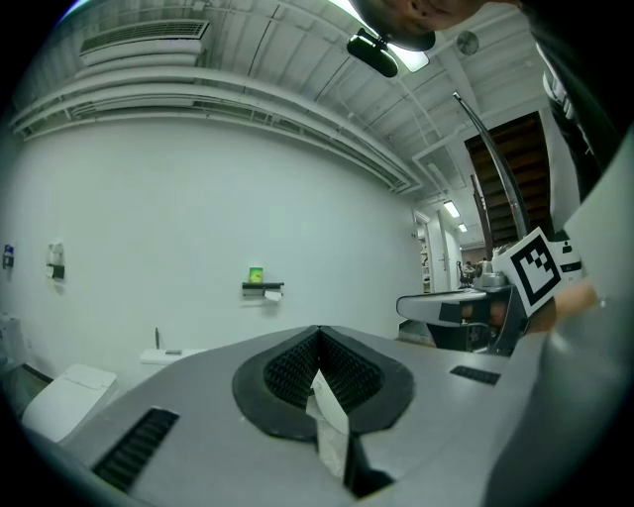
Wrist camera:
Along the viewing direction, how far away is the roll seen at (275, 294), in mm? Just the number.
1021

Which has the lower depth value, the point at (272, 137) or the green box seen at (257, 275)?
green box seen at (257, 275)

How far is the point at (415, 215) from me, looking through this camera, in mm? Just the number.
2778

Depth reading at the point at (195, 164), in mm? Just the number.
892

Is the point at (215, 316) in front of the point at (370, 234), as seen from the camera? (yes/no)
yes

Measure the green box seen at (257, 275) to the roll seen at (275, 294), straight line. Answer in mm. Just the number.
189

